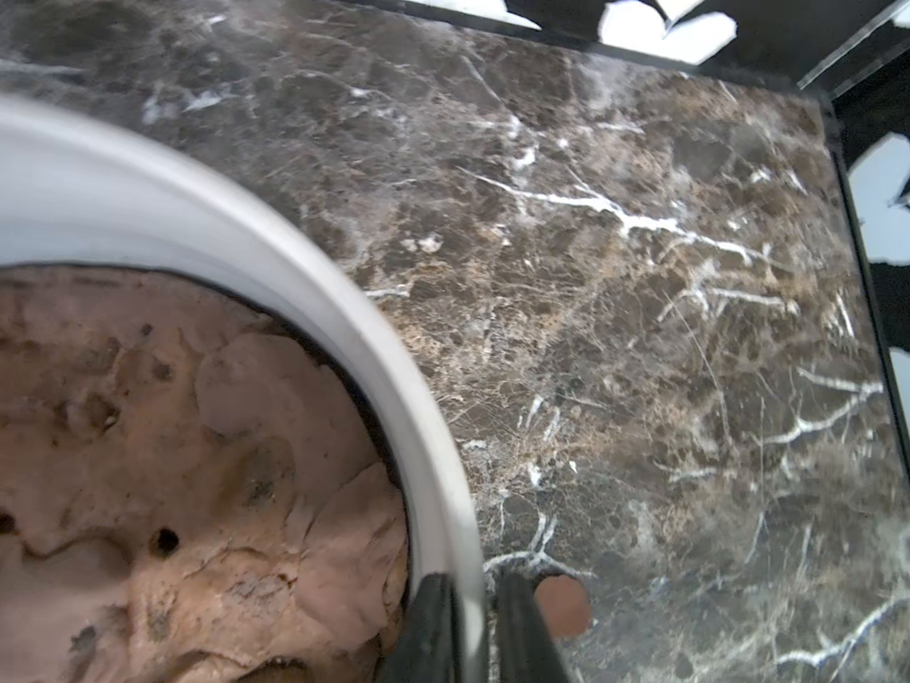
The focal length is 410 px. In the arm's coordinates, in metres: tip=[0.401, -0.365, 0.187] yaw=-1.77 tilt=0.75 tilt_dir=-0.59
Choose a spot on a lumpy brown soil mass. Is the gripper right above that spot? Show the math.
Lumpy brown soil mass: at (151, 526)
Spot straight below the gripper: (475, 591)
Offset right in the image: about -0.082 m
Offset up in the image: about 0.009 m
Image right, in the arm's axes = (cos(yaw), sin(yaw)) = (cos(-1.77), sin(-1.77)) = (-0.198, -0.980)
Image up, in the arm's axes = (-sin(yaw), cos(yaw)) = (0.980, -0.198)
Move = offset right * image right + offset up * image up = -0.082 * (-0.198, -0.980) + 0.009 * (0.980, -0.198) = (0.025, 0.079) m
Goal = tip + move = (0.401, -0.365) + (0.025, 0.079) = (0.426, -0.286) m
Distance to move = sqrt(0.025^2 + 0.079^2) = 0.083 m
Lined up (within 0.02 m)? 0.083 >= 0.02, so no
